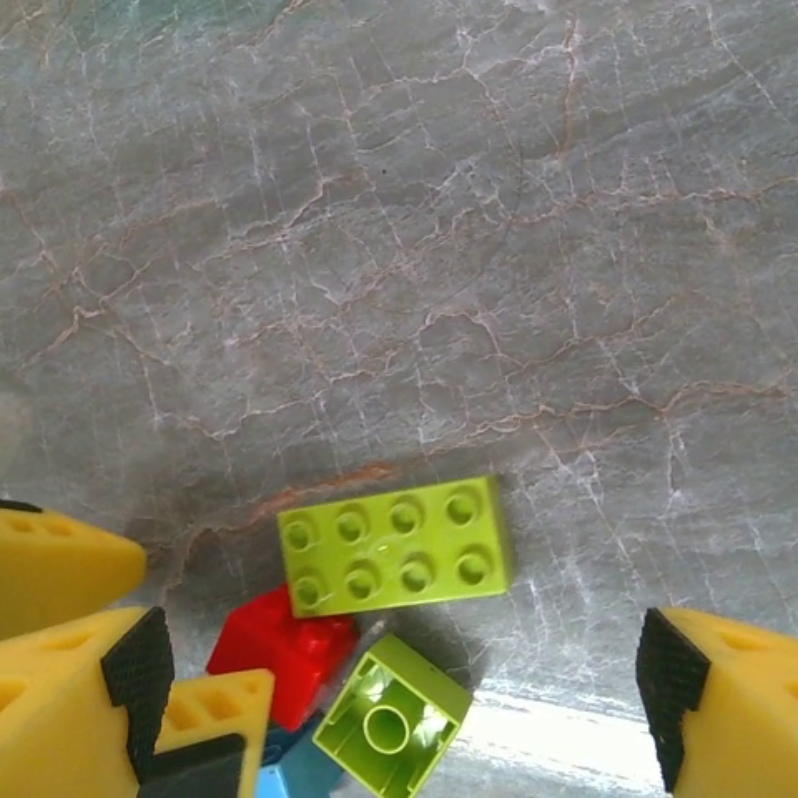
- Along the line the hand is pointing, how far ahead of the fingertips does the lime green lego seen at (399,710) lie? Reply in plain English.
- 5.2 cm forward.
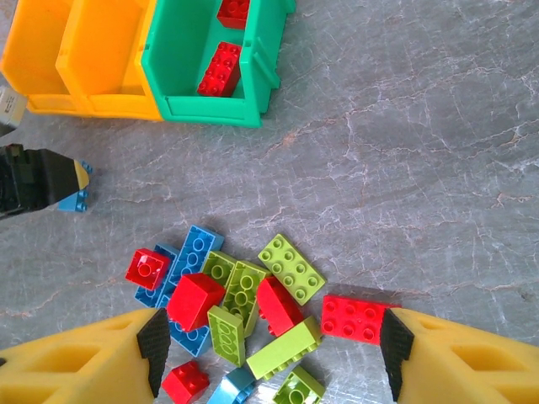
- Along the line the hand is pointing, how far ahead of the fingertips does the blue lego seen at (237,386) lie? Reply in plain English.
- 11.7 cm forward.
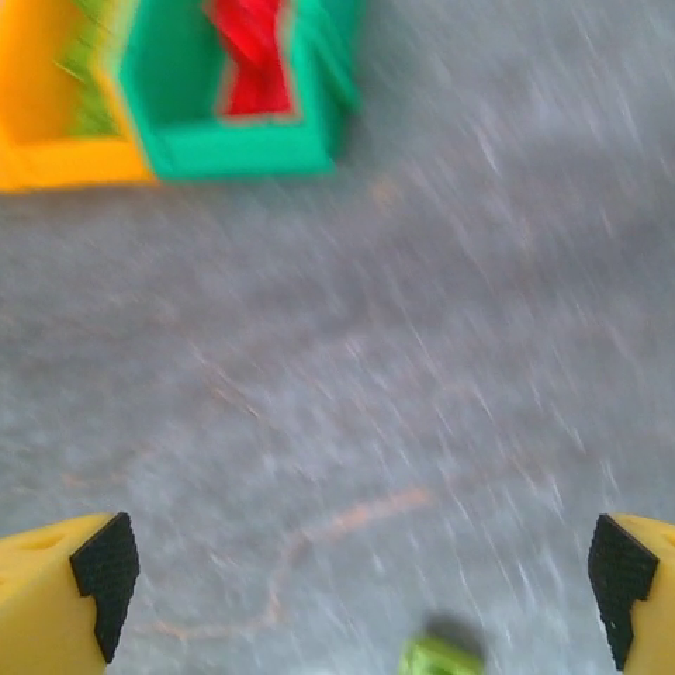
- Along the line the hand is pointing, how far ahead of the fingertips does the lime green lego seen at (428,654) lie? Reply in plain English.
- 8.0 cm forward.
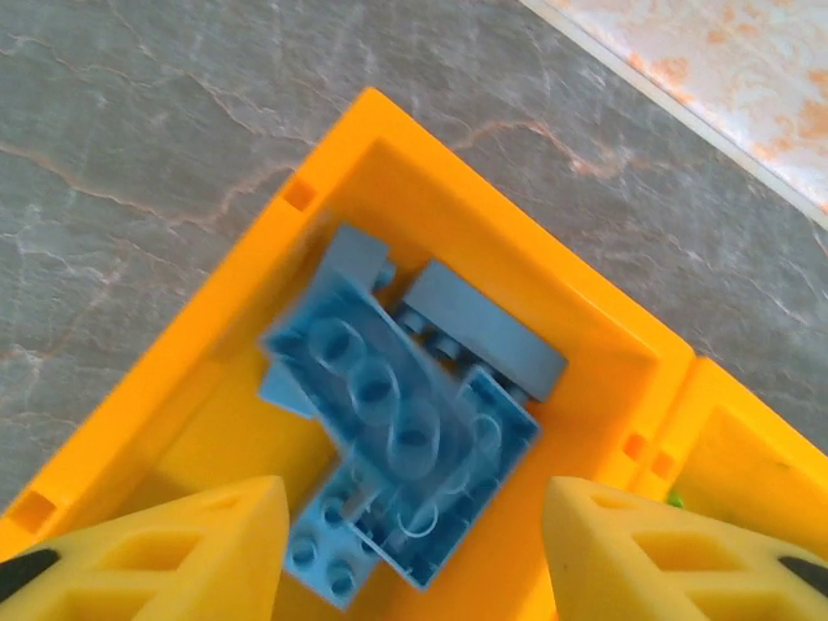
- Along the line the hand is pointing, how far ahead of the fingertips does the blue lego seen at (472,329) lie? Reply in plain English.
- 8.6 cm forward.
